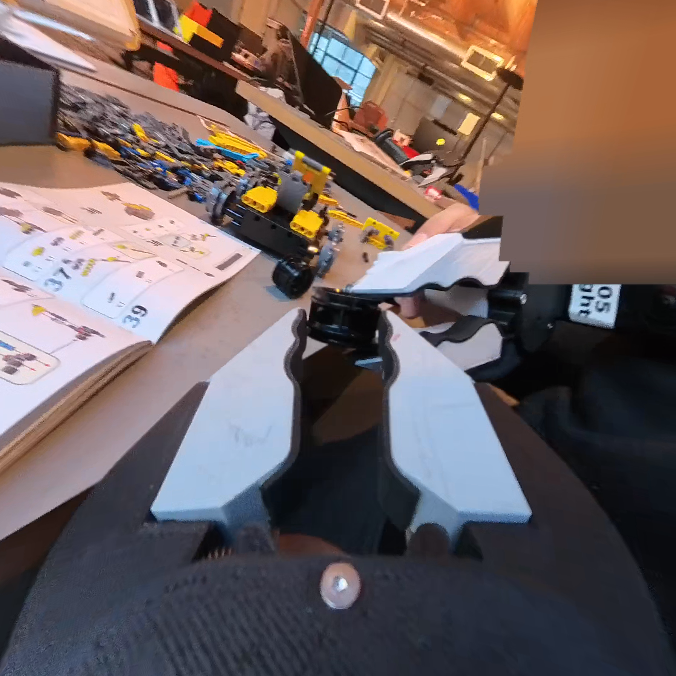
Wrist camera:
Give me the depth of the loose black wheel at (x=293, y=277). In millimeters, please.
about 270 mm

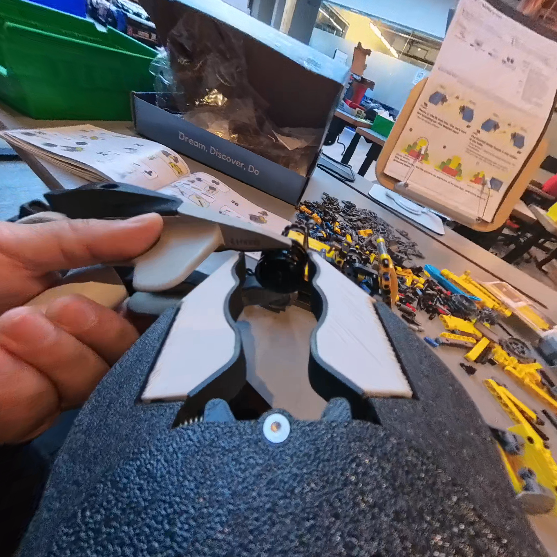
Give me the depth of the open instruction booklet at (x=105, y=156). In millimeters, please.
about 294 mm

